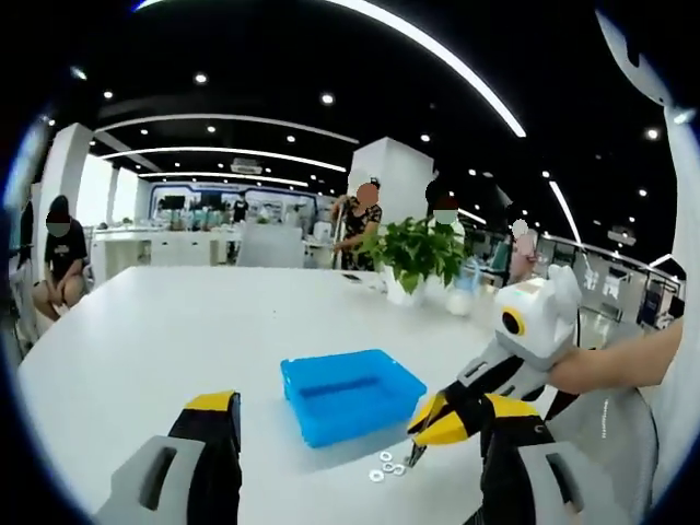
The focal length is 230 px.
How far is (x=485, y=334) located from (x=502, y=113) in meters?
2.273

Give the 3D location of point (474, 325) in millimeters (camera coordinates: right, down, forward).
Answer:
(375, 139, 711)

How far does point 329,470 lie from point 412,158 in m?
3.520

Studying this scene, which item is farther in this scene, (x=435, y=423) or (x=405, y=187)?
(x=405, y=187)

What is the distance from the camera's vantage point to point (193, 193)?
12.440ft

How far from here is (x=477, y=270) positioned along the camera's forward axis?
742 mm

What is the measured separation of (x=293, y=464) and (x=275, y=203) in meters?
5.065

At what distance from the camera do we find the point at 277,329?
0.489 m

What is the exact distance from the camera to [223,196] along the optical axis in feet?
13.449

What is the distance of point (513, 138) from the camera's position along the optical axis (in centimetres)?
206.3

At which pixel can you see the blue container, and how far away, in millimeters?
(350, 392), 328 millimeters

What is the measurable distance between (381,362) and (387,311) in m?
0.383

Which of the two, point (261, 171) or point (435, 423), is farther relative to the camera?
point (261, 171)

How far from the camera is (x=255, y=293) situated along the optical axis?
2.255ft

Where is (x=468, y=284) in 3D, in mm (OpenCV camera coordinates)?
(376, 3, 765)

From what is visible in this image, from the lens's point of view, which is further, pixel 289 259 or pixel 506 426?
pixel 289 259

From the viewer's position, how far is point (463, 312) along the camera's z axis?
78.5 cm

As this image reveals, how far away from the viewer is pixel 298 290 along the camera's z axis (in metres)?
0.799
